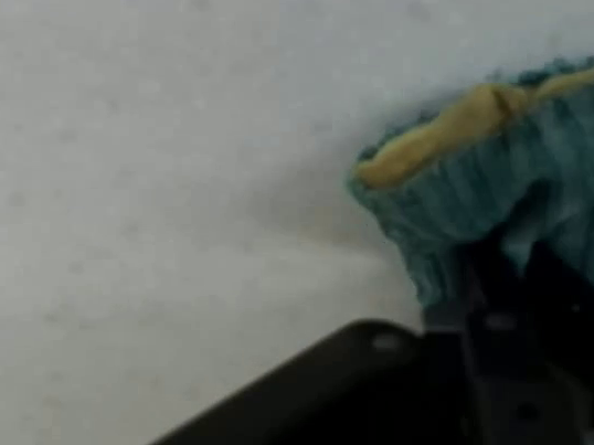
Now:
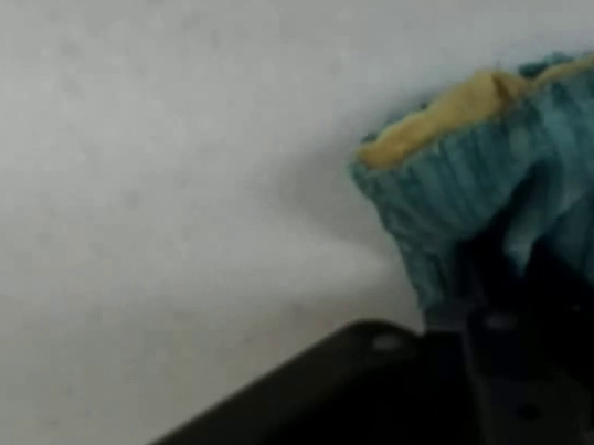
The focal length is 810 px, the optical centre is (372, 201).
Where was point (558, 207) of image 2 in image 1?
moved
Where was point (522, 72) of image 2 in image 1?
moved
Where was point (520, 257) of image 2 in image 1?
on the gripper
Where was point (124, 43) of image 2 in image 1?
out of view
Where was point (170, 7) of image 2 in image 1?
out of view
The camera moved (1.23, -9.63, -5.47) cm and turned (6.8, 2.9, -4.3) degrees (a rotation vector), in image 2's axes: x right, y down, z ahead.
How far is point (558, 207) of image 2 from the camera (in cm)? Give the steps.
Match in image 1: it moved, so can't triangulate
Depth ≈ 14.3 cm
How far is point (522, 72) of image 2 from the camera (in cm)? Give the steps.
Match in image 1: it moved, so can't triangulate
Depth ≈ 15.1 cm
